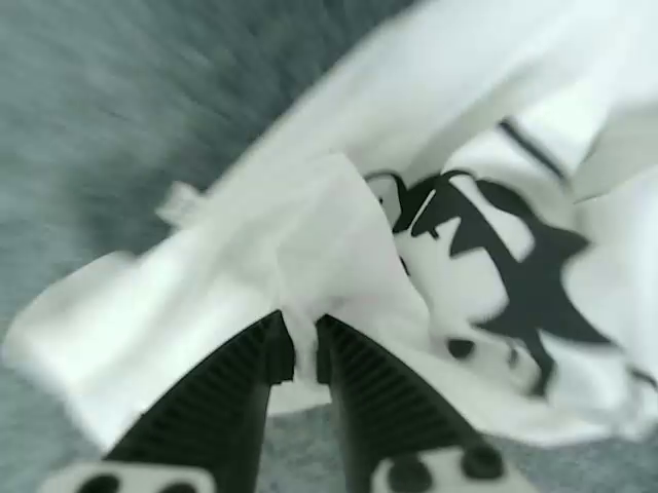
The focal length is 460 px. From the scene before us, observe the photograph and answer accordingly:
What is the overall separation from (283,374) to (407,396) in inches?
1.47

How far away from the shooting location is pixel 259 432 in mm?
102

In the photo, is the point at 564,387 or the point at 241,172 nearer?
the point at 564,387

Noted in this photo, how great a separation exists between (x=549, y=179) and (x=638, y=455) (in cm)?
14.6

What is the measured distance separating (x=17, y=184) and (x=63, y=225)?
0.76 inches

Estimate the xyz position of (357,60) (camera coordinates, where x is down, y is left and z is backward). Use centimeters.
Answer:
(-5.7, -0.9, -14.2)

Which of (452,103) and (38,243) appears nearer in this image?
(452,103)

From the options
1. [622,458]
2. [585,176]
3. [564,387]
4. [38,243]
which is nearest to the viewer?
[564,387]

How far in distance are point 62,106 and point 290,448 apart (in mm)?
154

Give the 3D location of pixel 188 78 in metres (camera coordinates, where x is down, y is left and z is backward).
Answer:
(-0.053, 0.044, -0.146)

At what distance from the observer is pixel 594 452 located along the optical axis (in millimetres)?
196

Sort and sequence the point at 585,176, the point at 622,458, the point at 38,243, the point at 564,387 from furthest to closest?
1. the point at 622,458
2. the point at 38,243
3. the point at 585,176
4. the point at 564,387

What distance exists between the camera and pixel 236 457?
0.082 m

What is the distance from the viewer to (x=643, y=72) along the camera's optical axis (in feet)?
0.422

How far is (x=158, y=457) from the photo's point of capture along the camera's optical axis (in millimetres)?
78

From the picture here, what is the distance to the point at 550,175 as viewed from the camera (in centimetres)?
12.7

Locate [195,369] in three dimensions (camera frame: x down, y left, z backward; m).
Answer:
(0.027, 0.029, -0.103)

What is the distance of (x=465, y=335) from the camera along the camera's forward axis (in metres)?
0.120

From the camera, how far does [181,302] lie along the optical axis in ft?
0.490

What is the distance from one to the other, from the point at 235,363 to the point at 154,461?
0.032 meters

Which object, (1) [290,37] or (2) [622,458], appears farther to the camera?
(2) [622,458]

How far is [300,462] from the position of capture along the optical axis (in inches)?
7.80

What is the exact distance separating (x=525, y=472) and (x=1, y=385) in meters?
0.220
